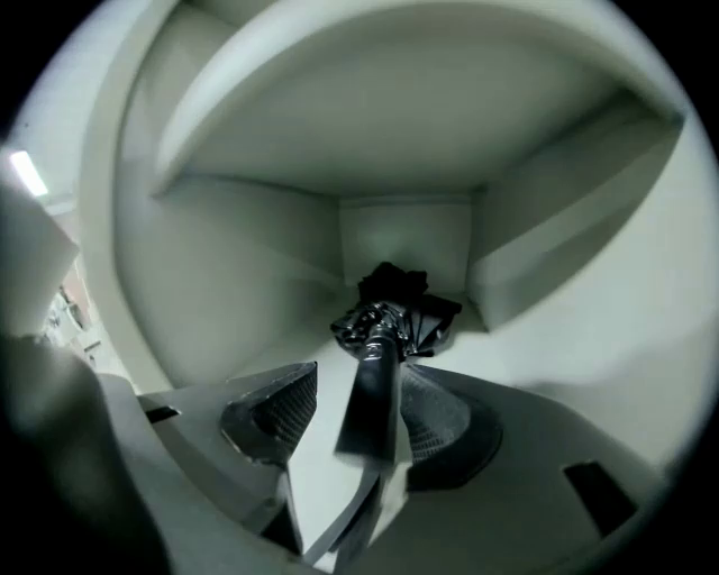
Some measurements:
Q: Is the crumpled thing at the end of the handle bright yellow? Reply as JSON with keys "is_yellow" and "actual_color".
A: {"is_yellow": false, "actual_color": "black"}
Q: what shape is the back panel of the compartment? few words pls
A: roughly rectangular
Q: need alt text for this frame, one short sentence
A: Fisheye view of a gripper at a pale compartment with a dark, crumpled, handled object inside.
Q: How far does the umbrella located at (393, 306) sit from the spot at pixel (470, 249)? In centimetres, please. Format: JSON
A: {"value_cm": 25.1}
